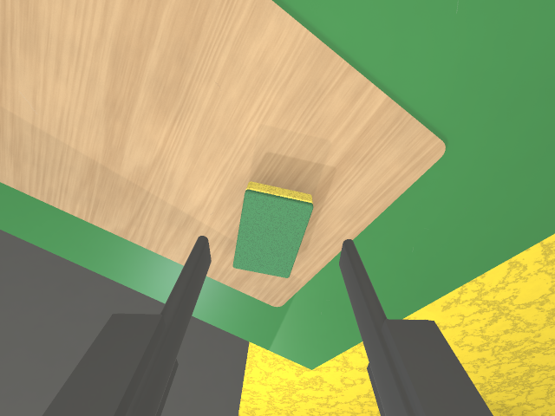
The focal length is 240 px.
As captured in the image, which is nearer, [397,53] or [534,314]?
[397,53]

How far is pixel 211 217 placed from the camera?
0.281 m

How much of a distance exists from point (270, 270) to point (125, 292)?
0.529 m

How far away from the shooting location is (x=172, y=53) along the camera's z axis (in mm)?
197

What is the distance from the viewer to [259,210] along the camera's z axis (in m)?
0.242

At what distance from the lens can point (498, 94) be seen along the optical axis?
20.2 cm

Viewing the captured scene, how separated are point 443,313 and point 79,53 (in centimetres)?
198.3

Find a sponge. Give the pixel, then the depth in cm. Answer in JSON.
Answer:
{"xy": [271, 229], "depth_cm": 25.4}

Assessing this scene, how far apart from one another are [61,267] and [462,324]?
2.105 metres

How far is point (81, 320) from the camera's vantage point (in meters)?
0.527

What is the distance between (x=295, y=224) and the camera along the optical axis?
0.817 feet

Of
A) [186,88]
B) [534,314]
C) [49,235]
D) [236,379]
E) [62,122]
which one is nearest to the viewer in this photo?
[186,88]

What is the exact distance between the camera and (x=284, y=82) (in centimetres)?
20.4

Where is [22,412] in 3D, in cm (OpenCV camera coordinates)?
(-42.2, 33.9, 39.8)

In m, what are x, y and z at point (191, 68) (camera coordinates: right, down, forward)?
(-0.072, -0.117, 0.202)

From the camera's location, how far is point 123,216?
0.286 metres

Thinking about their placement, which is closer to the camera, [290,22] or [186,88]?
[290,22]

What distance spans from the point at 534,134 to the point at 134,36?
13.95 inches
